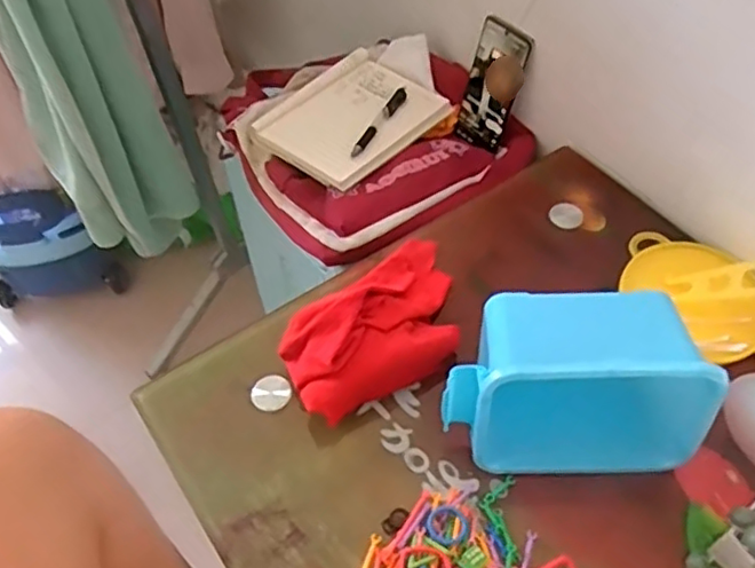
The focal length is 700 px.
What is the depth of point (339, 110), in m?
0.846
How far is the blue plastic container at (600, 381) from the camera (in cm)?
54.2
